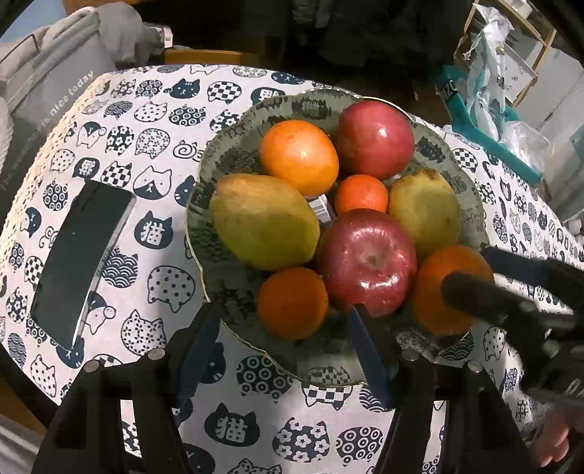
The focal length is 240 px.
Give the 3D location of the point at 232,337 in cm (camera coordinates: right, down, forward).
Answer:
(-4.4, 7.5, 16.3)

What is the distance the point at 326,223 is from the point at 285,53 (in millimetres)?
621

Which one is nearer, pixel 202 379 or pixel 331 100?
pixel 202 379

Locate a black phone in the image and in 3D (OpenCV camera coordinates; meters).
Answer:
[80, 261], at (-0.188, 0.021, 0.152)

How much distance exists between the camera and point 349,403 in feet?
0.49

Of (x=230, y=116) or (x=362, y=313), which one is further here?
(x=230, y=116)

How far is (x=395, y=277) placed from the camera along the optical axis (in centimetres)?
13.5

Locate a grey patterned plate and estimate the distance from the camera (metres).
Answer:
(229, 285), 0.153 metres

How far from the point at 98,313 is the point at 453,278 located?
25.3cm

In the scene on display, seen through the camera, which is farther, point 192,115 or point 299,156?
point 192,115

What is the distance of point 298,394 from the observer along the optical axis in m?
0.15

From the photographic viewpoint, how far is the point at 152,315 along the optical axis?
0.16 meters

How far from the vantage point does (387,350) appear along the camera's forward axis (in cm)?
7.6

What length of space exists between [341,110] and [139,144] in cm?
22.2

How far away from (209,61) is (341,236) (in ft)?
2.30

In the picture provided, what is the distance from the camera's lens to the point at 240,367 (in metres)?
0.15

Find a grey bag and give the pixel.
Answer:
[60,81]

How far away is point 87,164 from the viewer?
0.619ft

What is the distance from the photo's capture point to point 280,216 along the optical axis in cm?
13.7

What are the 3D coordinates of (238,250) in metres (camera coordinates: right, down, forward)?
(-0.032, 0.008, 0.142)
